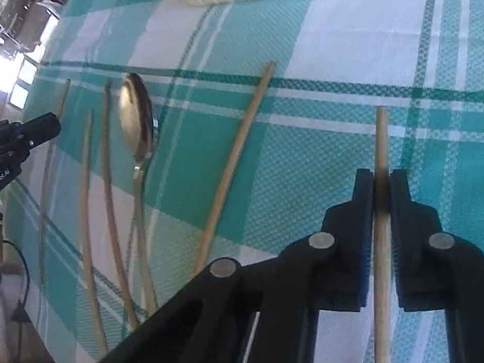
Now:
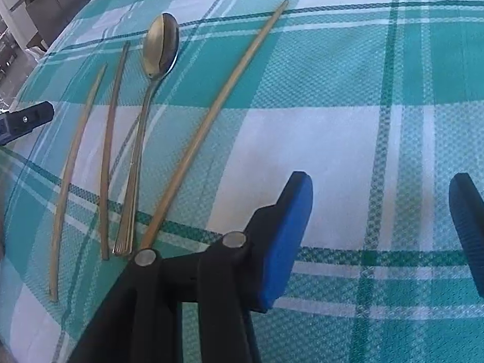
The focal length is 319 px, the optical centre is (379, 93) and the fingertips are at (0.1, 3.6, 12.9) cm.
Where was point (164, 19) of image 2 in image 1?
[133, 87]
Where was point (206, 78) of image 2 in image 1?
[192, 182]
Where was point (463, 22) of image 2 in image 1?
out of view
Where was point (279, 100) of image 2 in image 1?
[272, 243]
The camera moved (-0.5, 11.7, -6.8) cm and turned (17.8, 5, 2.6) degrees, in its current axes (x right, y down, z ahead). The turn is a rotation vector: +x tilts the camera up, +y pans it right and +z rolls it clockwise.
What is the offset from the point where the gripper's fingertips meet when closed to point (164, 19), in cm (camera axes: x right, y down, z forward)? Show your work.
In image 1: (133, 87)
Lens distortion: too large to triangulate
Estimated depth ≈ 22.0 cm
Right of the camera ≈ -18.2 cm
Down from the camera ≈ -6.3 cm
From the fingertips = (right, down, depth) − fingertips = (-18.2, -6.3, 22.0) − (0.1, 3.6, 12.9) = (-18.3, -9.9, 9.1) cm
Would closing now pinch that exact spot? no
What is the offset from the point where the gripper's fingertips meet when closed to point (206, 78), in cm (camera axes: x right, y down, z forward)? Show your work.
In image 1: (192, 182)
Lens distortion: too large to triangulate
Estimated depth ≈ 19.8 cm
Right of the camera ≈ -12.0 cm
Down from the camera ≈ -1.1 cm
From the fingertips = (right, down, depth) − fingertips = (-12.0, -1.1, 19.8) − (0.1, 3.6, 12.9) = (-12.1, -4.7, 6.9) cm
Would closing now pinch that exact spot? no
